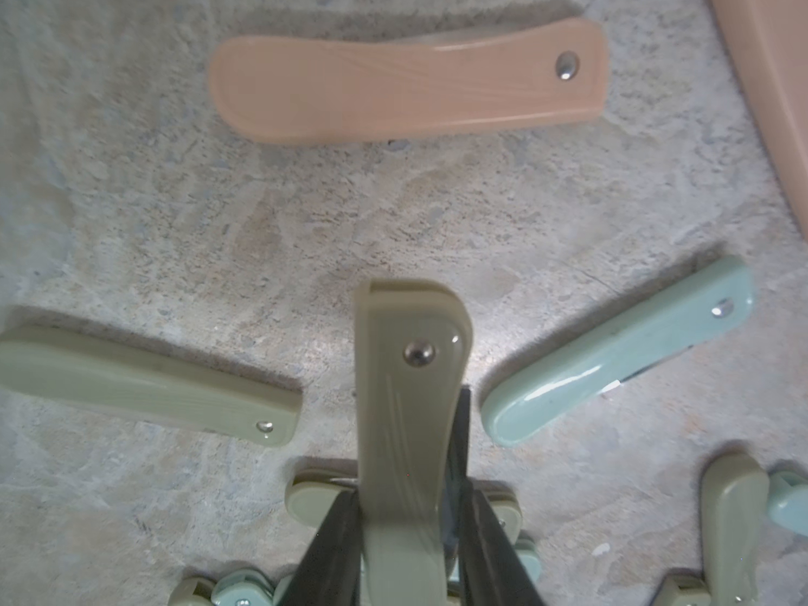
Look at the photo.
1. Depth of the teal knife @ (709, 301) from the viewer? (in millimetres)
Roughly 116 mm.
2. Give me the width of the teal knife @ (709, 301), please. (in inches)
Close to 0.8 in.
